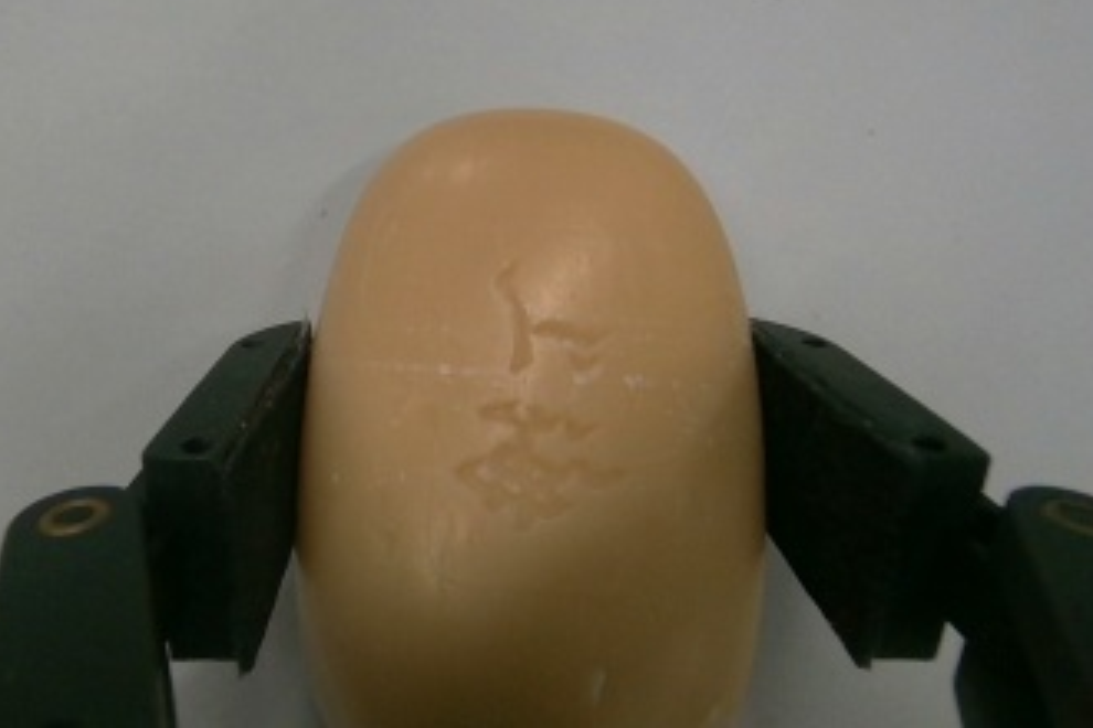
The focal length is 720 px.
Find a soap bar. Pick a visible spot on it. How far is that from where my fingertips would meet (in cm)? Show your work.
Where the fingertips would meet: pixel (511, 344), depth ≈ 11.2 cm
Soap bar: pixel (531, 527), depth ≈ 6.8 cm
Forward = object depth - fingertip depth = 6.8 - 11.2 = -4.4 cm
Right of the fingertips ≈ -0.2 cm
Down from the fingertips ≈ 1.7 cm
Distance = √(forward² + right² + down²) = √((-4.4)² + (-0.2)² + 1.7²) = 4.7 cm
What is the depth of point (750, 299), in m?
0.11
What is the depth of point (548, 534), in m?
0.07
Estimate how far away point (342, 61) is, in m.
0.13
